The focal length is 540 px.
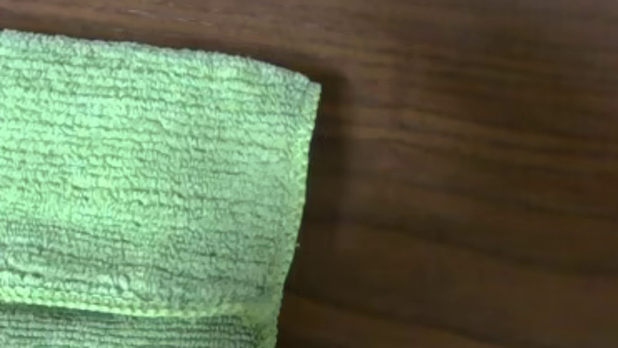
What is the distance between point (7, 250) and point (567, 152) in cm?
15.9

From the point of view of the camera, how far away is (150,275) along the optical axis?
0.397ft

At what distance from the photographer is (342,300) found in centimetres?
15.2

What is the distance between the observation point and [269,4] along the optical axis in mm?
177

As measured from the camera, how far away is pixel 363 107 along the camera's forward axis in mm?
169

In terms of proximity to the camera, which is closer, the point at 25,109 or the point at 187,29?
the point at 25,109

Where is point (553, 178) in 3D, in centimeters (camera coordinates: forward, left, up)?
(16.8, -7.3, -0.2)

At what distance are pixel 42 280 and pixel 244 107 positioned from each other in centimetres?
6.2

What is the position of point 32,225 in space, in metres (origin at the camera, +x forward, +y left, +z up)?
(0.121, 0.065, -0.012)

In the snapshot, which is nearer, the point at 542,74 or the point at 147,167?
the point at 147,167

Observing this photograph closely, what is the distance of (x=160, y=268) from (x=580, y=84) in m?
0.14

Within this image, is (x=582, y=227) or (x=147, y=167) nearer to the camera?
(x=147, y=167)

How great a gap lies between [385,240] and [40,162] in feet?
0.31

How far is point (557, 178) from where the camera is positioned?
0.17 m

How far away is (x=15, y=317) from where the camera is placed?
120 mm

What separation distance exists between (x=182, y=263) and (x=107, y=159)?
30 millimetres

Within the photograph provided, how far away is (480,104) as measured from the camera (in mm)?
173

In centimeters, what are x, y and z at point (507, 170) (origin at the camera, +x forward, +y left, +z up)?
(16.7, -5.9, 0.1)

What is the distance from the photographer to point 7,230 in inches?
4.74

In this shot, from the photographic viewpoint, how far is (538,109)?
175 millimetres

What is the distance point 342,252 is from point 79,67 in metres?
0.09
